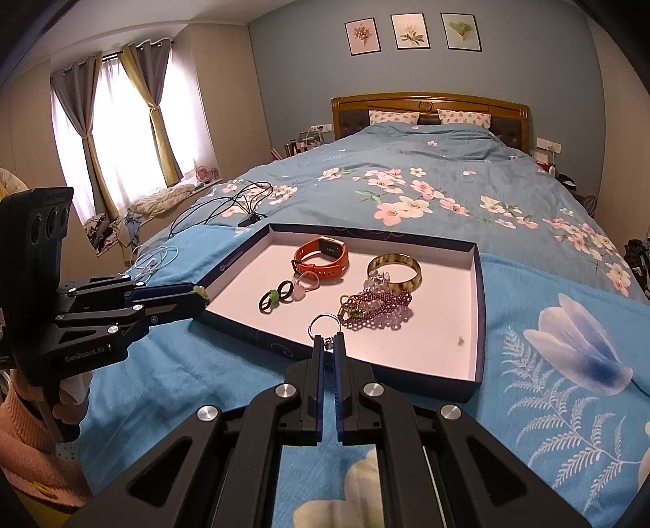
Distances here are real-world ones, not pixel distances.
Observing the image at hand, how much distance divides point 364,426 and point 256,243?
0.329 meters

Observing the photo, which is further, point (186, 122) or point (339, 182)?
point (186, 122)

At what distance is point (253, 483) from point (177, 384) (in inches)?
8.14

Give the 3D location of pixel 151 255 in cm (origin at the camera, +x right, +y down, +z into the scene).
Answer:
(-37.2, -5.5, 43.7)

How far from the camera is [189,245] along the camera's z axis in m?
0.438

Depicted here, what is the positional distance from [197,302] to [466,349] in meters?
0.217

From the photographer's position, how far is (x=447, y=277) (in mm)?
263

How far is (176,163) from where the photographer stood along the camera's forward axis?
6.553 feet

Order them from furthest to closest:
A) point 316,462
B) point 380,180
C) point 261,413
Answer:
point 380,180 → point 316,462 → point 261,413

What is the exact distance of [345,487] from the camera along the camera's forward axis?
119 millimetres

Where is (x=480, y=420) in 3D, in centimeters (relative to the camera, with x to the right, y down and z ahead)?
(11.2, 10.1, 13.4)

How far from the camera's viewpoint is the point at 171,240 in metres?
0.481

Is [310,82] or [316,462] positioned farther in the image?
[310,82]

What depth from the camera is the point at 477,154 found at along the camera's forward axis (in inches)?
46.59

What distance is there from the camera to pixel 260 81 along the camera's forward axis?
2140mm

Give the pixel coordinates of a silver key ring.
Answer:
(324,324)

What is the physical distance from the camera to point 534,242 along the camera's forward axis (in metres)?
0.420

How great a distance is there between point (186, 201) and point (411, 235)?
2292mm
